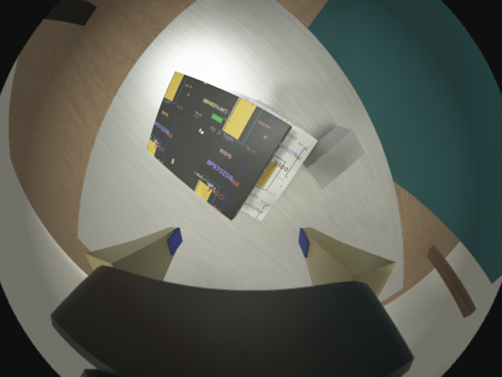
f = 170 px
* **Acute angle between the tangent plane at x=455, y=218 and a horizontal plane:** 90 deg
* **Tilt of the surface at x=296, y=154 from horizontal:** 0 deg
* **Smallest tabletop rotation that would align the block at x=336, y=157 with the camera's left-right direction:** 44 deg
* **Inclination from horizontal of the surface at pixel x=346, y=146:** 0 deg
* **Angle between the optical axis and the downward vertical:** 27 deg
